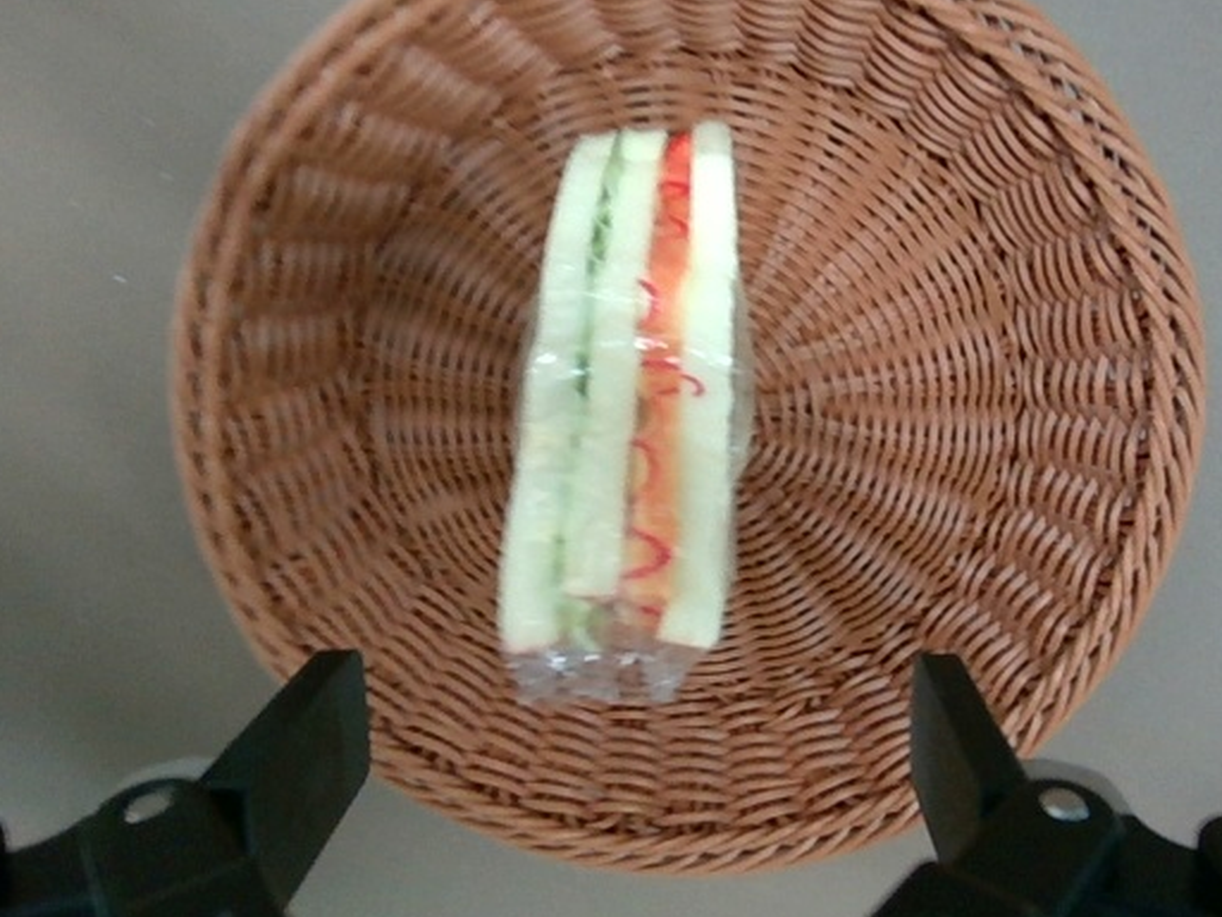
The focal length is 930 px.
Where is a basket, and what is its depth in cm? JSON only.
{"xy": [996, 383], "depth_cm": 30.2}
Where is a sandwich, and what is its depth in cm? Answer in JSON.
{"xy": [626, 407], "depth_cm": 21.5}
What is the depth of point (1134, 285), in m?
0.254
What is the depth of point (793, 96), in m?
0.284
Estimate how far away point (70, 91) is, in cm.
29.0
